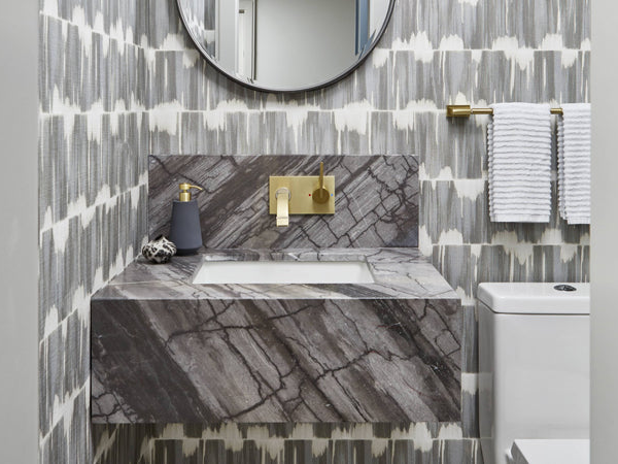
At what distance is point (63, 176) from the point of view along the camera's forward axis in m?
1.29

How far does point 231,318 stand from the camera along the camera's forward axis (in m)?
1.42

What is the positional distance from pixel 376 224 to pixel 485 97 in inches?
18.6

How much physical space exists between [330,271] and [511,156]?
60 cm

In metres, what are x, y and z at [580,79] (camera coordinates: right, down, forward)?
(0.77, -0.43, 2.01)

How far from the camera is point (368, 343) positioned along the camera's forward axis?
4.70 feet

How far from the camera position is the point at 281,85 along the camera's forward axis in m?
2.01

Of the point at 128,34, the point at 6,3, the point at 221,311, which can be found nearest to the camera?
the point at 6,3

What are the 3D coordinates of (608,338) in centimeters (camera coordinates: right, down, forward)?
(20, 7, 48)

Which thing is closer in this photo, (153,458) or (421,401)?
(421,401)

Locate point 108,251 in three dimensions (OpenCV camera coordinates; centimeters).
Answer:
(-45, 4, 162)

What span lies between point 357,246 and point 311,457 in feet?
2.06

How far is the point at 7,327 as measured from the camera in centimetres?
104

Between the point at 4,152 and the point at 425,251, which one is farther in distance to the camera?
the point at 425,251

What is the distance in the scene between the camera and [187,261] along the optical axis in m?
1.83

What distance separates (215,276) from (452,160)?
0.75m

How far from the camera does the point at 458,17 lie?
200 cm

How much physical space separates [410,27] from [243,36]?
47 centimetres

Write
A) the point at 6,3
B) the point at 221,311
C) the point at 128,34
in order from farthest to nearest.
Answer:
1. the point at 128,34
2. the point at 221,311
3. the point at 6,3

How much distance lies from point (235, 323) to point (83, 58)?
60 cm

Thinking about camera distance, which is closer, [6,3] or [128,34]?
[6,3]

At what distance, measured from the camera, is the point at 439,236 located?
2051mm

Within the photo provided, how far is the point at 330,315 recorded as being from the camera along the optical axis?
1.43 metres
